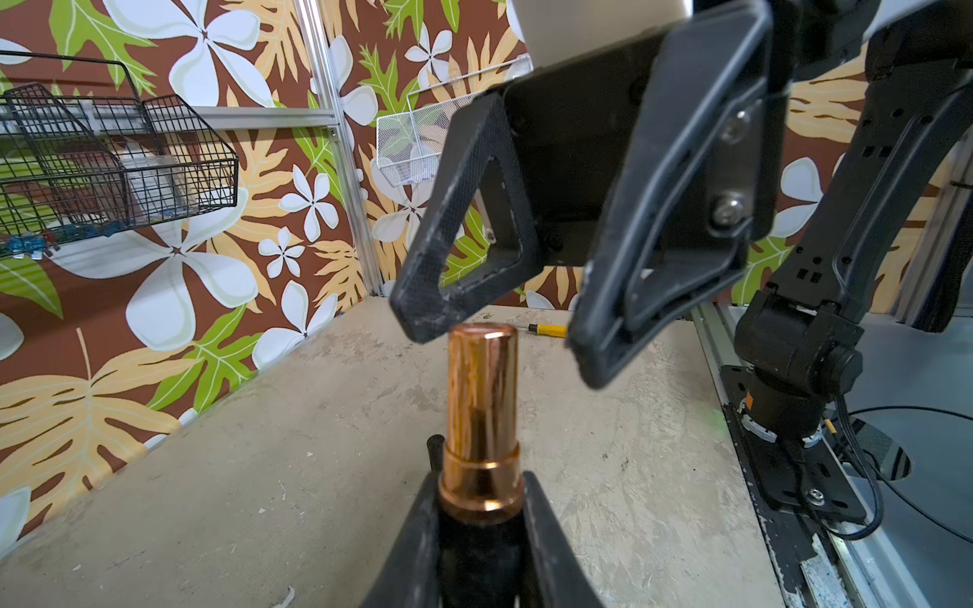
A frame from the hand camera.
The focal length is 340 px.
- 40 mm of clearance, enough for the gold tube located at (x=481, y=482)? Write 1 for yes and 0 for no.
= 1
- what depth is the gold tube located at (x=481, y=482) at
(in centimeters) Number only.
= 7.2
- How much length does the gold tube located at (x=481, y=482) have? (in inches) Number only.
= 1.6
